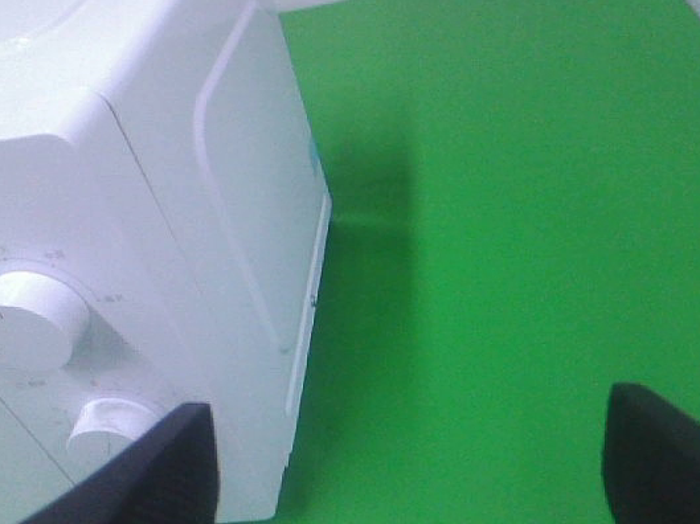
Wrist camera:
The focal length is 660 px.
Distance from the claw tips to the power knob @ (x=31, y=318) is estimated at 17 centimetres.
